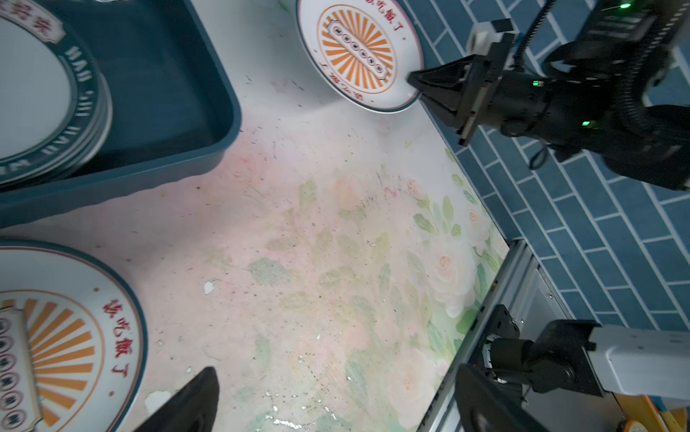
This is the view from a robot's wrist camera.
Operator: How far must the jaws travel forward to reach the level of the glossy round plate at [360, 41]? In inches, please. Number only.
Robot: 11.9
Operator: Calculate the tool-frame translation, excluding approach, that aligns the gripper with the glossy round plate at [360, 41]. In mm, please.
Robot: right 35, up 154
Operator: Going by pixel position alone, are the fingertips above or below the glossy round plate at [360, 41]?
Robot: below
